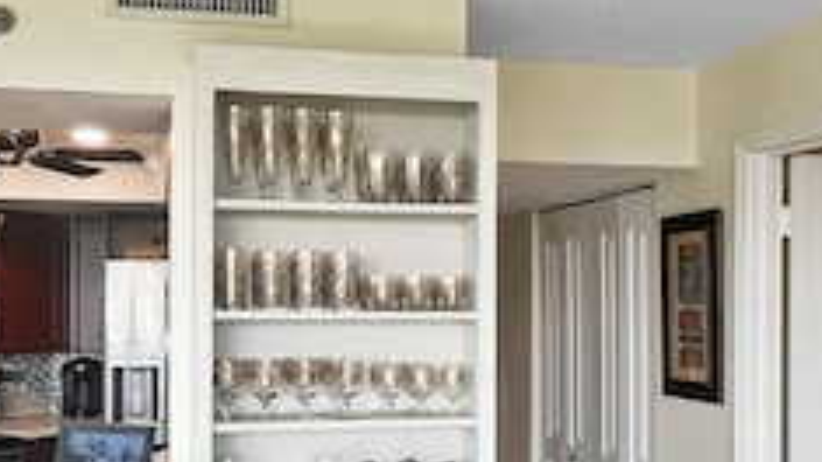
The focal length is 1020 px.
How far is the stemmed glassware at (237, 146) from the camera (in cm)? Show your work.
Edges: (237, 103), (237, 190)
Physical span: about 21.5 cm
Span in the image = 190 - 103 = 87 px
Distance = focal length * physical span / span in the image = 1020 * 21.5 / 87 = 252.1 cm
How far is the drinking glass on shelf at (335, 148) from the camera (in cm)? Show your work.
Edges: (338, 107), (334, 198)
Physical span: about 23.1 cm
Span in the image = sqrt((338 - 334)^2 + (198 - 107)^2) = 91 px
Distance = focal length * physical span / span in the image = 1020 * 23.1 / 91 = 258.9 cm
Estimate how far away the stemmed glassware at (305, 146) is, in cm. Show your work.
Edges: (303, 105), (302, 199)
Physical span: about 23.8 cm
Span in the image = sqrt((303 - 302)^2 + (199 - 105)^2) = 94 px
Distance = focal length * physical span / span in the image = 1020 * 23.8 / 94 = 258.3 cm
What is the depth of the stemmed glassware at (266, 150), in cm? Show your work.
Edges: (268, 103), (268, 198)
Physical span: about 23.6 cm
Span in the image = 198 - 103 = 95 px
Distance = focal length * physical span / span in the image = 1020 * 23.6 / 95 = 253.4 cm
